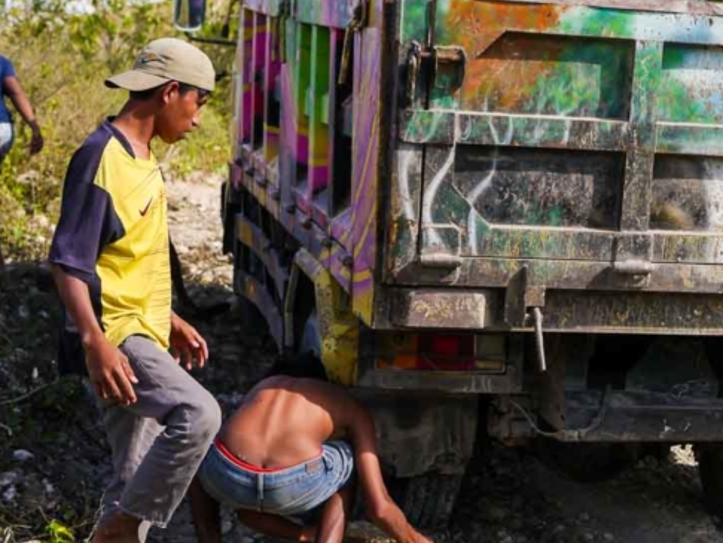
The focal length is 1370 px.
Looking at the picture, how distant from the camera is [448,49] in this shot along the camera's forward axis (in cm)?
379

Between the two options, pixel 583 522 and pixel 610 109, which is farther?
pixel 583 522

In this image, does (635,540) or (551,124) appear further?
(635,540)

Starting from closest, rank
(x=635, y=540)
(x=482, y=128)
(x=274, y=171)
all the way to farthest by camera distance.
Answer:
(x=482, y=128)
(x=635, y=540)
(x=274, y=171)

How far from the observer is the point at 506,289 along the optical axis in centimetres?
396

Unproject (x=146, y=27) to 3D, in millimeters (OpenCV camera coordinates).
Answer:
(-1981, -2249, 12595)

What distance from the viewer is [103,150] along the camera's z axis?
3693 mm

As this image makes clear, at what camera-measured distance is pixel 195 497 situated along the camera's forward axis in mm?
4337

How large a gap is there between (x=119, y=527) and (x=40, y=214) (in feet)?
17.5

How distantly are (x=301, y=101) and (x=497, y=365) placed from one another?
58.1 inches

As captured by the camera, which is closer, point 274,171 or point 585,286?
point 585,286

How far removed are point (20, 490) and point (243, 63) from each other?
9.53 feet

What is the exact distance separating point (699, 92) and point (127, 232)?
1697 millimetres

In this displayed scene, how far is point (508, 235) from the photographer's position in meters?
3.93

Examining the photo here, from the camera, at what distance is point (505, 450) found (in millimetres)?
5830

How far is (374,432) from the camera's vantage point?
4366 millimetres

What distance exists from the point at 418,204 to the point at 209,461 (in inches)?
42.1

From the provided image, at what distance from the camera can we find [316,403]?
14.1ft

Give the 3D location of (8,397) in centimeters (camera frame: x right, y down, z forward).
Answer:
(-147, 52, 568)

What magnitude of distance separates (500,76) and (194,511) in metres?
1.67

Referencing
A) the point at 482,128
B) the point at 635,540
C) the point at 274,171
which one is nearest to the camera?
the point at 482,128

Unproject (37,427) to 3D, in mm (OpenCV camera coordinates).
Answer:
(-1296, 626, 5485)

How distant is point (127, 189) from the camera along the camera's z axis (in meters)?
3.73
